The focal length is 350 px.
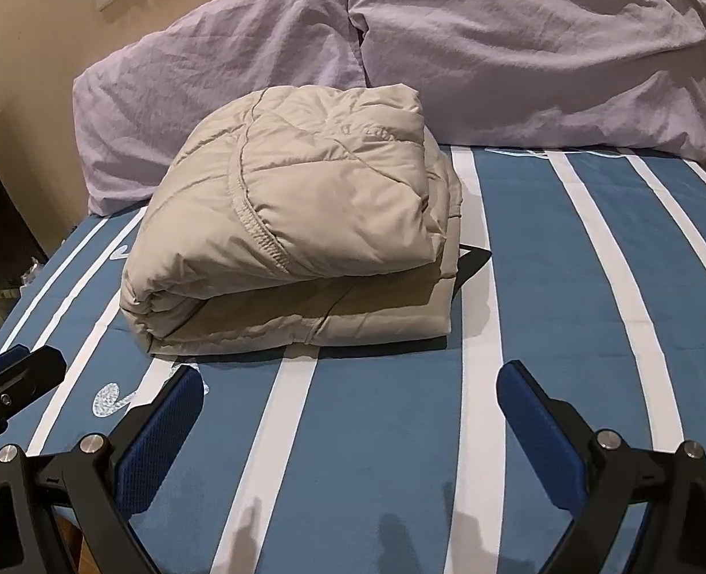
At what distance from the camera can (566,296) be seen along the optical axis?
239 mm

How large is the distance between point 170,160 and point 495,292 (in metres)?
0.53

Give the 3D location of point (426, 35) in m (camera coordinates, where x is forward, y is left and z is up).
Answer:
(0.349, -0.092, 0.308)

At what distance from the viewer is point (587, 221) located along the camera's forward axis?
29.1 cm

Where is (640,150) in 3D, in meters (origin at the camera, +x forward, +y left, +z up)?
(0.364, -0.430, 0.194)

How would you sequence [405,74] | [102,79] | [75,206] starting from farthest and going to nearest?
[75,206] > [102,79] > [405,74]

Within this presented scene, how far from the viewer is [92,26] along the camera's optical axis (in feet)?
1.50

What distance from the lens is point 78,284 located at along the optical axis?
1.365 feet

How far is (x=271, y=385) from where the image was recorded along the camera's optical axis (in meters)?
0.24

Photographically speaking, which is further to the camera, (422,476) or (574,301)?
(574,301)

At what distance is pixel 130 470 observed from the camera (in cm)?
6.3

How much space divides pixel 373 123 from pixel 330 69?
0.832ft

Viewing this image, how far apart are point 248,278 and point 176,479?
0.499ft

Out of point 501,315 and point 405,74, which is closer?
point 501,315

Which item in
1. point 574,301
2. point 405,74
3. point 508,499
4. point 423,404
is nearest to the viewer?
point 508,499

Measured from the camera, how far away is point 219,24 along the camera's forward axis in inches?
15.51

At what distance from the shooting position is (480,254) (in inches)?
11.51

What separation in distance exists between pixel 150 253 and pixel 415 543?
253 millimetres

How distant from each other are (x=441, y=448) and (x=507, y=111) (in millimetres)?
402

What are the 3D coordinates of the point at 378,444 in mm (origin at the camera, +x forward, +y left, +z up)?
(198, -15, -95)

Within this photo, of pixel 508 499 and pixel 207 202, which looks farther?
pixel 207 202

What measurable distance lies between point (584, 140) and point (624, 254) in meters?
0.22

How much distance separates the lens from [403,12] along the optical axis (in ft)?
1.17
